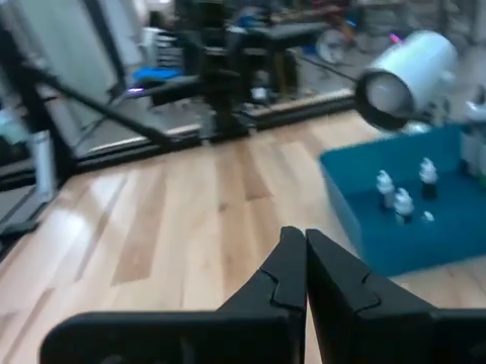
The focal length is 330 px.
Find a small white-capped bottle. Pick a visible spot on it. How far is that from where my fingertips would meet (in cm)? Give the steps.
Where the fingertips would meet: at (304, 240), depth: about 10.9 cm
Small white-capped bottle: at (385, 182), depth: about 40.1 cm
Ahead = object depth - fingertip depth = 40.1 - 10.9 = 29.2 cm
Right of the fingertips: about 12.7 cm
Down from the fingertips: about -2.1 cm
Distance = sqrt(ahead^2 + right^2 + down^2) = sqrt(29.2^2 + 12.7^2 + (-2.1)^2) = 31.9 cm
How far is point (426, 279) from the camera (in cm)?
31.3
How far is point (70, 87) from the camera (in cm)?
65.4
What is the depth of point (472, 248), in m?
0.315
